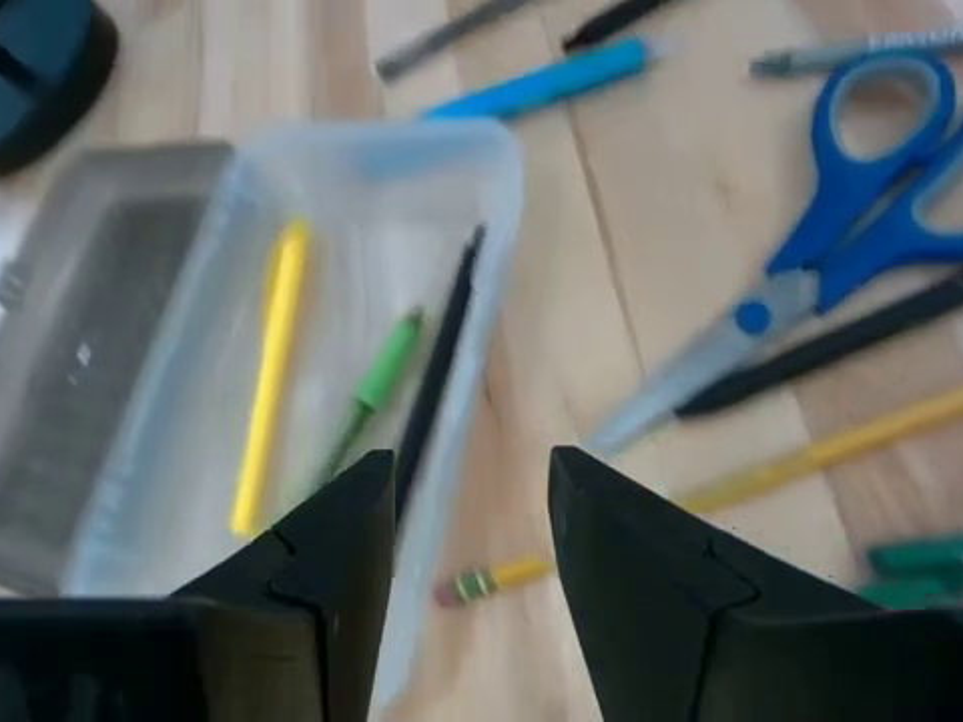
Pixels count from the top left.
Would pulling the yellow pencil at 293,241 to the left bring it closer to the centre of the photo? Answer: no
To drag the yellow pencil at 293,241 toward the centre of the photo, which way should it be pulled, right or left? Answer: right
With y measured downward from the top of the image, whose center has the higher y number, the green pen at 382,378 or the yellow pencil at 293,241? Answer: the green pen
